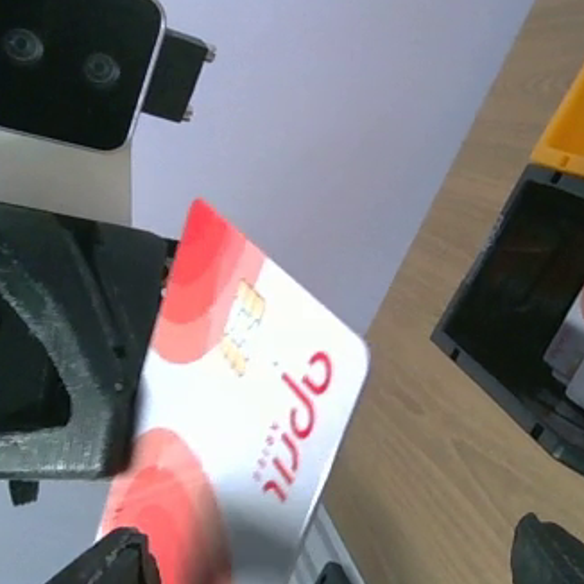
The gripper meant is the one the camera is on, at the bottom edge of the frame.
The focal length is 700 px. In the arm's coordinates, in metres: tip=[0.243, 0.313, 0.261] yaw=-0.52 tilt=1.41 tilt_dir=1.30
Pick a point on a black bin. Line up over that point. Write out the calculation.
Black bin: at (497, 328)
Where the gripper would land: (337, 562)
Error right in the image ≈ -0.121 m (measured in the arm's xy plane; from this camera angle, the point appears right of the landing spot)
Error up in the image ≈ 0.266 m
Image right, in the arm's axes = (cos(yaw), sin(yaw)) = (cos(-0.52), sin(-0.52)) = (0.868, -0.497)
Image up, in the arm's axes = (-sin(yaw), cos(yaw)) = (0.497, 0.868)
Move = error right × image right + error up × image up = -0.121 × (0.868, -0.497) + 0.266 × (0.497, 0.868) = (0.027, 0.291) m
Target = tip + move = (0.243, 0.313) + (0.027, 0.291) = (0.270, 0.604) m
Distance to move = √(0.027² + 0.291²) = 0.292 m
Lined up already (within 0.02 m)? 0.292 ≥ 0.02, so no
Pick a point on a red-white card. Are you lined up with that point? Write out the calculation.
Red-white card: at (253, 373)
Where the gripper would land: (337, 562)
Error right in the image ≈ 0.014 m (measured in the arm's xy plane; from this camera angle, the point appears left of the landing spot)
Error up in the image ≈ 0.015 m
Image right, in the arm's axes = (cos(yaw), sin(yaw)) = (cos(-0.52), sin(-0.52)) = (0.868, -0.497)
Image up, in the arm's axes = (-sin(yaw), cos(yaw)) = (0.497, 0.868)
Move = error right × image right + error up × image up = 0.014 × (0.868, -0.497) + 0.015 × (0.497, 0.868) = (0.020, 0.006) m
Target = tip + move = (0.243, 0.313) + (0.020, 0.006) = (0.263, 0.319) m
Distance to move = √(0.020² + 0.006²) = 0.021 m
Lined up (within 0.02 m)? 0.021 ≥ 0.02, so no
